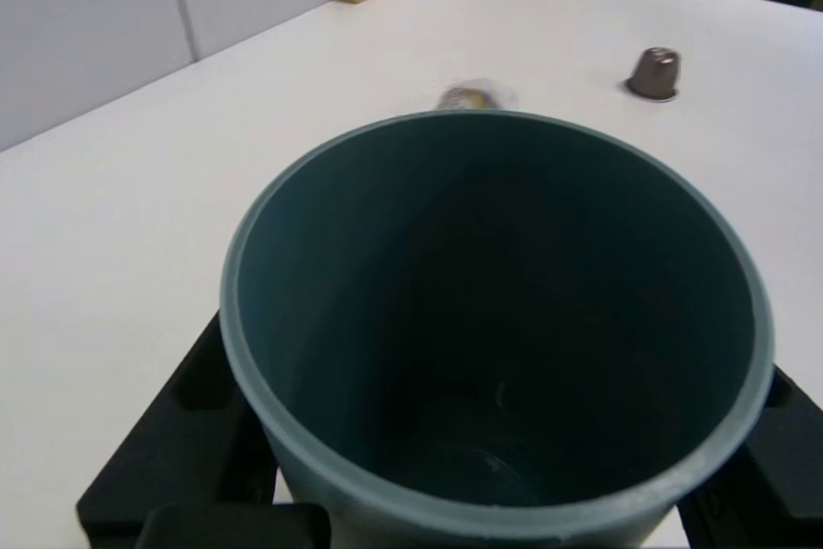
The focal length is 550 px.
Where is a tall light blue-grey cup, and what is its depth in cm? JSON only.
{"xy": [495, 317], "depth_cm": 12.7}
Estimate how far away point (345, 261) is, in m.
0.106
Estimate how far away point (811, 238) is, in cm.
27.2
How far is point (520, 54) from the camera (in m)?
0.412
